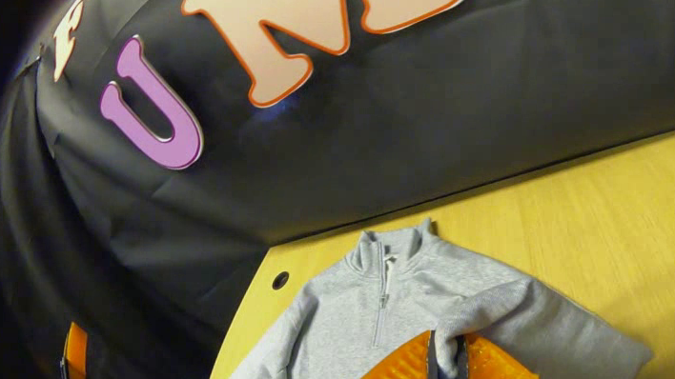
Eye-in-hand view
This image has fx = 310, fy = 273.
Question: Identify the one closer to the camera: the spot at pixel (597,251) or the spot at pixel (406,269). Reply in plain English.
Answer: Should be the spot at pixel (597,251).

Question: is the spot at pixel (203,215) nearer to camera compared to the spot at pixel (397,156)
Answer: Nope

Question: What's the range from the camera to the spot at pixel (455,94)? I need it in mm. Reply in plain English.
Answer: Roughly 404 mm.

Question: At what distance from the camera does the spot at pixel (377,195) appear? I need it in mm. Reply in plain English.
Answer: It's about 574 mm away.

Question: Between the spot at pixel (203,215) and the spot at pixel (455,94), how far is it? I need it in mm. Reply in plain English.
Answer: Close to 630 mm.

Question: Are the camera and the spot at pixel (404,243) less than 300 mm apart?
Answer: Nope

Question: Length of the straight line joining the spot at pixel (597,251) and the spot at pixel (377,195)? I need it in mm. Reply in plain English.
Answer: 394 mm or so.

